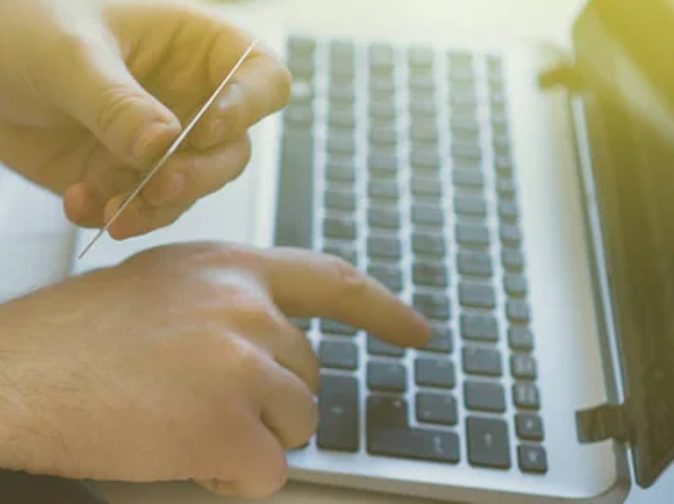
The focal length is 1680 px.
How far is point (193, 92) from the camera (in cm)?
92.3
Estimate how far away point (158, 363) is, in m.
0.809
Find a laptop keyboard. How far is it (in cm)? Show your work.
Location: (422, 243)
Edges: (372, 47), (458, 462)
Apparent size = √((458 - 372)² + (462 - 47)²) = 424 px
Actual size ≈ 23.0 cm
Depth = focal length · actual size / apparent size = 1680 · 23.0 / 424 = 91.1 cm
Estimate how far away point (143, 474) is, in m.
0.790
